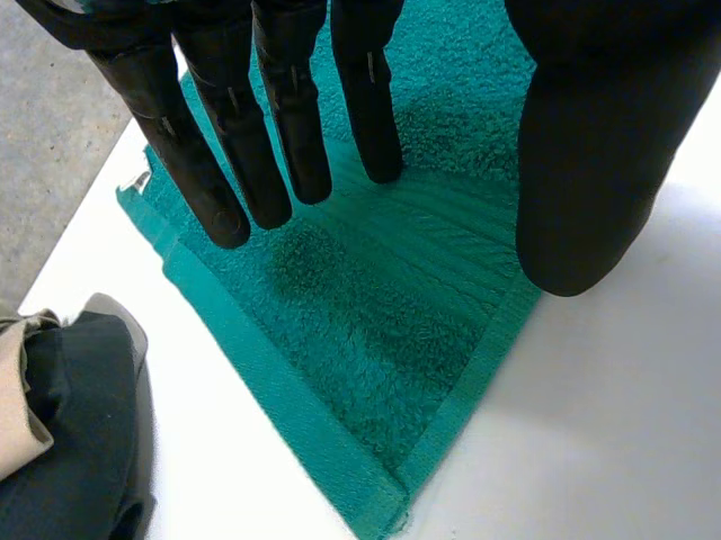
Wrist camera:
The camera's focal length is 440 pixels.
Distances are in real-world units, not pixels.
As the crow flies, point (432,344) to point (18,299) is 0.542 m.
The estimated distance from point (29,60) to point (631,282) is 0.579 m.
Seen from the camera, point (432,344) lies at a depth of 0.124 m.
